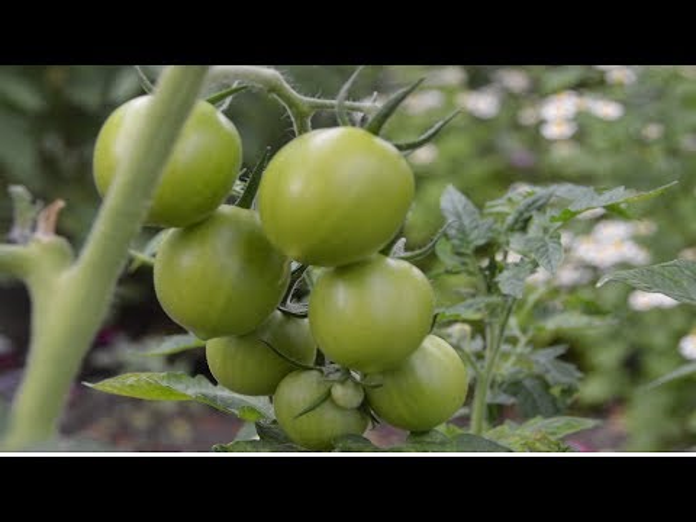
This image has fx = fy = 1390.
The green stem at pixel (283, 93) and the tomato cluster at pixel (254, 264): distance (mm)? Around 74 millimeters.
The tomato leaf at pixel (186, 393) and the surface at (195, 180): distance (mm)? Around 158 millimeters.
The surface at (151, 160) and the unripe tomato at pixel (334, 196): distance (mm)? Around 118 millimeters.
